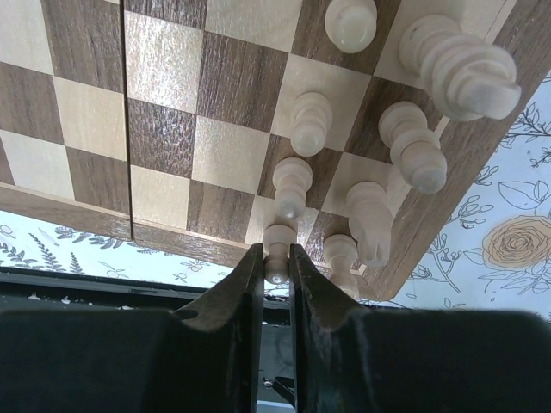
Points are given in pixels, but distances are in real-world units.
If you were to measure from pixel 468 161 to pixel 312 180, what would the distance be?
6.2 cm

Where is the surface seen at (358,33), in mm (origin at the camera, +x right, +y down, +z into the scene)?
(20, -45, 86)

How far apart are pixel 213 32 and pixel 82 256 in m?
0.186

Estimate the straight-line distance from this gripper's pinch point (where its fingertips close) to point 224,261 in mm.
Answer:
42

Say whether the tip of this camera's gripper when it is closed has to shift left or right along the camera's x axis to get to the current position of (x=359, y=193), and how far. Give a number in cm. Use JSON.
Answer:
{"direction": "right", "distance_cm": 3.5}

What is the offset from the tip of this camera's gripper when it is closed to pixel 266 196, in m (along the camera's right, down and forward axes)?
(-0.004, -0.025, 0.003)

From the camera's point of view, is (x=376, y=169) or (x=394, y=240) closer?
(x=376, y=169)

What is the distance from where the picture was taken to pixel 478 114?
0.070 metres

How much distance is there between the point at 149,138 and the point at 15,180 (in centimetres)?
7.8

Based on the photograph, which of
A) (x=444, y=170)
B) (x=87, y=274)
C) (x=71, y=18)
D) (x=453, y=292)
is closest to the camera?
(x=444, y=170)

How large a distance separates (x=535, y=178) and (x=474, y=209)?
2.9 centimetres

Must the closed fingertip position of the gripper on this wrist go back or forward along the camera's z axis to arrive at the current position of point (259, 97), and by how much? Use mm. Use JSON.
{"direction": "back", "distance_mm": 23}

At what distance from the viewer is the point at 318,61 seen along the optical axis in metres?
0.116

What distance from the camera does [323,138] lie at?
0.347ft

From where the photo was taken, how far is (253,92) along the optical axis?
125 millimetres

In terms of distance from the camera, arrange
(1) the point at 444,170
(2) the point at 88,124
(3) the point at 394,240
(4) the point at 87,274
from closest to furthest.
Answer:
(1) the point at 444,170
(2) the point at 88,124
(3) the point at 394,240
(4) the point at 87,274

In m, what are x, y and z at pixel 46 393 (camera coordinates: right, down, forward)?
(-0.020, 0.016, 0.029)

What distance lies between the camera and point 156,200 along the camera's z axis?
0.524 feet

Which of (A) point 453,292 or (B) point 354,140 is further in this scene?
(A) point 453,292

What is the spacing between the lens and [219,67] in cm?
12.1

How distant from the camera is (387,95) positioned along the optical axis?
0.396 ft

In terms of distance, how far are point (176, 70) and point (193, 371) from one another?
4.32 inches

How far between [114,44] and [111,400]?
126 mm

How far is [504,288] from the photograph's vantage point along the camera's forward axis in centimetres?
20.5

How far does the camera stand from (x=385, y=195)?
0.143 m

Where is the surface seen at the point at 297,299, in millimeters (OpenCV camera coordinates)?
(5, 24, 90)

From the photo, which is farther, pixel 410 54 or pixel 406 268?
pixel 406 268
